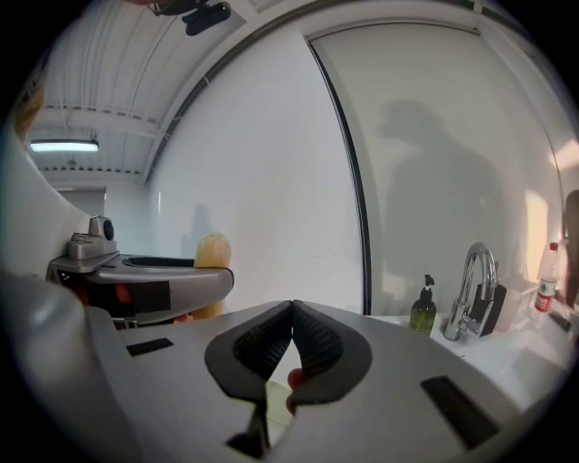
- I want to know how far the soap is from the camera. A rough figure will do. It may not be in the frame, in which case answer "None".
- 0.11 meters
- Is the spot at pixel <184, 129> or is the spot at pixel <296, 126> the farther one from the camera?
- the spot at pixel <184, 129>
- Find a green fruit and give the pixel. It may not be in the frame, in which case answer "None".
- None
